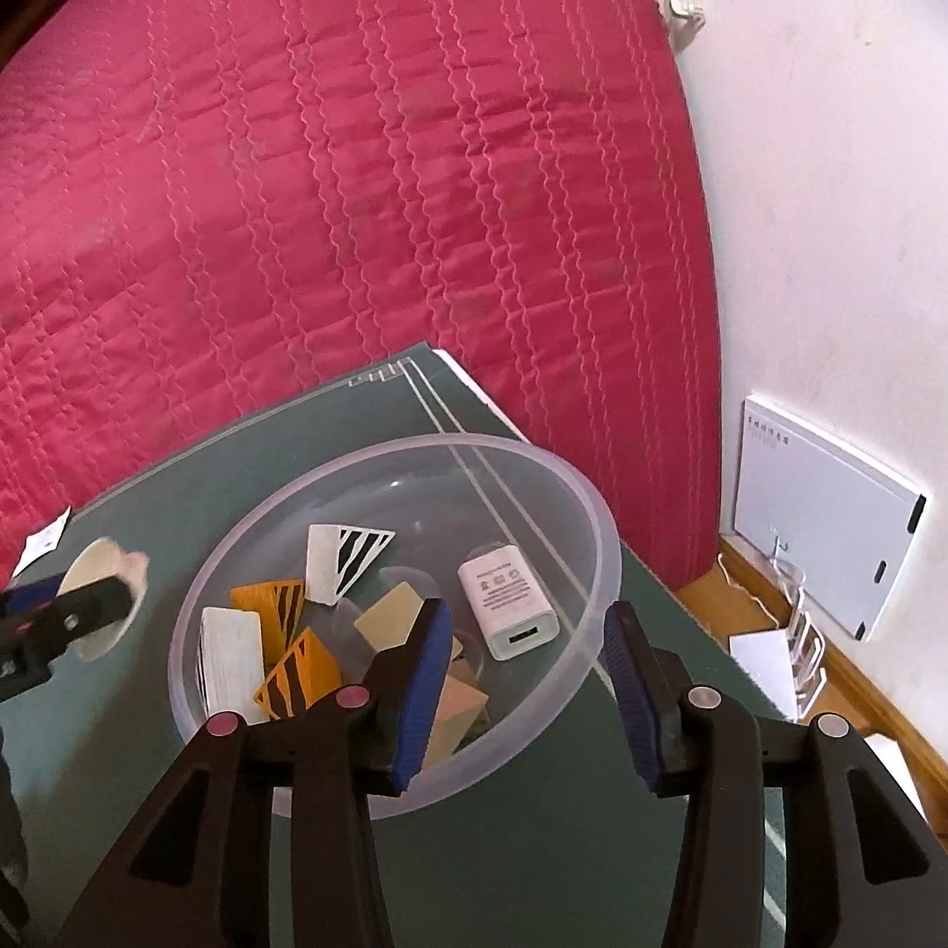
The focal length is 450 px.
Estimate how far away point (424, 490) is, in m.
0.276
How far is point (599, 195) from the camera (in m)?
0.543
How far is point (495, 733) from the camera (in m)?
0.120
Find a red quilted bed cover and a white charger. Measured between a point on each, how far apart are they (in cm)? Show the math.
Red quilted bed cover: at (197, 208), depth ~ 36.6 cm
White charger: at (513, 610), depth ~ 17.3 cm
Gap across the image ~ 57.5 cm
Depth gap = 36.6 - 17.3 = 19.3 cm
Distance = sqrt(gap across the image**2 + depth gap**2) = sqrt(57.5**2 + 19.3**2) = 60.7 cm
